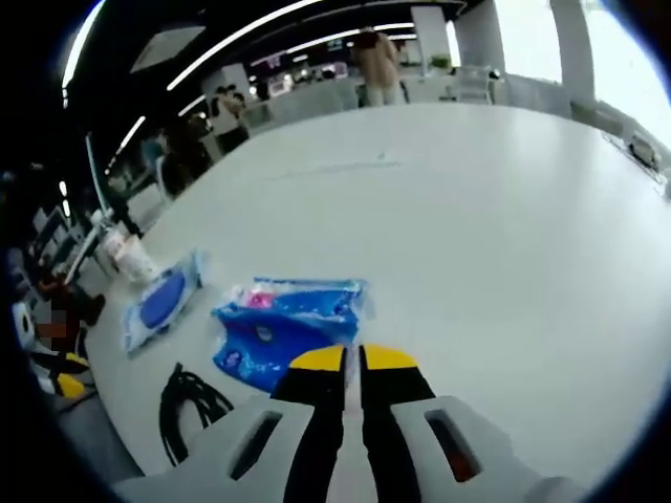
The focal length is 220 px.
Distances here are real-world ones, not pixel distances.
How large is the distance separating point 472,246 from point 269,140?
2.671ft

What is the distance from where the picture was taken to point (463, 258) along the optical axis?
0.19 m

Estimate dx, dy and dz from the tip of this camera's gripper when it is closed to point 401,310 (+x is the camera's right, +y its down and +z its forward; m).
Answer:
(0.034, -0.003, 0.044)

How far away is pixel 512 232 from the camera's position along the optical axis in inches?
7.61

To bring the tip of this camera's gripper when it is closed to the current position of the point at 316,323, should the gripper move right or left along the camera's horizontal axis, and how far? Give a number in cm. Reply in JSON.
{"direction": "left", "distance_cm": 3.2}

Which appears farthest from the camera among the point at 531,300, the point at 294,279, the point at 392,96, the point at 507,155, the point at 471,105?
the point at 392,96

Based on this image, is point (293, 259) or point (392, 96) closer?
point (293, 259)

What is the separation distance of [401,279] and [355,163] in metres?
0.27

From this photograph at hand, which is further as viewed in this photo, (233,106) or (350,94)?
(233,106)

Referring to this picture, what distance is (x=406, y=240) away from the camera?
0.23m

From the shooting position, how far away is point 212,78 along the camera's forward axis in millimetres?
2557

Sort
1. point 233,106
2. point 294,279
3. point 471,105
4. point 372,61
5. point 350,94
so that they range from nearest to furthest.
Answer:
point 294,279 → point 471,105 → point 350,94 → point 372,61 → point 233,106

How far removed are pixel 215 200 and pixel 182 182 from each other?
393.7cm

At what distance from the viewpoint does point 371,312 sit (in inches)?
6.96

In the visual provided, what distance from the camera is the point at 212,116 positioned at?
2.52 meters

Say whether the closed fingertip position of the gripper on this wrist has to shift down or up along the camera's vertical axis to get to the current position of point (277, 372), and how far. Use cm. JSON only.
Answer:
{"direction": "down", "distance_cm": 4.4}

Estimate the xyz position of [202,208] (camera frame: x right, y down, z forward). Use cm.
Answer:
(-34.3, -9.3, 45.3)

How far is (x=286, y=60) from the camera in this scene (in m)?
2.45

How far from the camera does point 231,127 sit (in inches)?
106.68

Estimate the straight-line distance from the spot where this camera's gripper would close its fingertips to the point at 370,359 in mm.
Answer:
43

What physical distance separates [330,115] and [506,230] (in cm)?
87.4

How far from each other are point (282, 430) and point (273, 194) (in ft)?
1.27

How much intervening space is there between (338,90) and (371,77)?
5.889 ft

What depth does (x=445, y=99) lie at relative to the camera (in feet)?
7.72

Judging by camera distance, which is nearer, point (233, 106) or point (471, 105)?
point (471, 105)

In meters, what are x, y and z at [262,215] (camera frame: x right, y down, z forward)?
(-0.132, -0.050, 0.337)

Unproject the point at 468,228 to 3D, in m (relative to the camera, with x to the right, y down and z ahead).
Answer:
(0.133, -0.019, 0.214)
